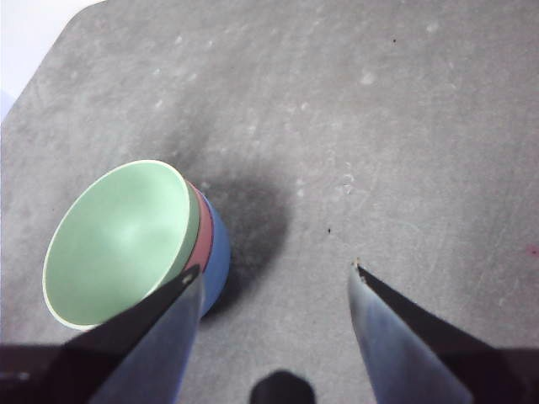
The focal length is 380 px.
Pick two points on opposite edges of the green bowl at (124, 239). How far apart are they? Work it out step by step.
Real size ~ 14.3 cm
Edge pixels: (43, 293), (191, 188)
Size in the image = sqrt((191 - 43)**2 + (293 - 188)**2) = 181 px
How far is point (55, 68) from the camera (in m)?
0.791
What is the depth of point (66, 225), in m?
0.337
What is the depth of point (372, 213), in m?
0.343
